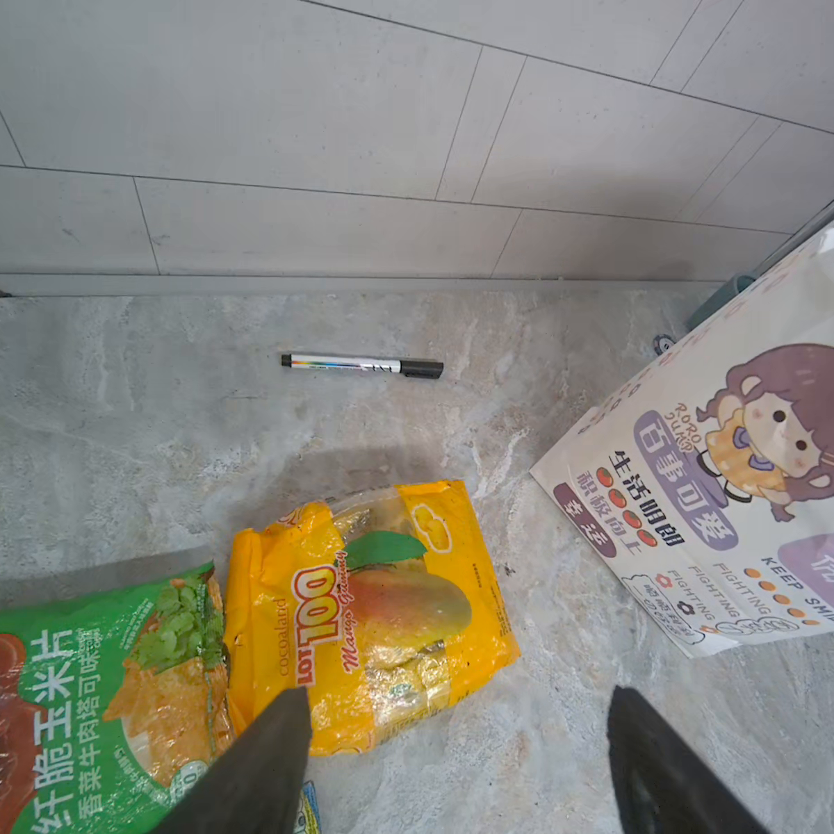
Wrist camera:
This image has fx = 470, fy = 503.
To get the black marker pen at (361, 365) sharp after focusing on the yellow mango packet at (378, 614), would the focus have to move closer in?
No.
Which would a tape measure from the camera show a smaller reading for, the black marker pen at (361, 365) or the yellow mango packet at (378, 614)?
The yellow mango packet.
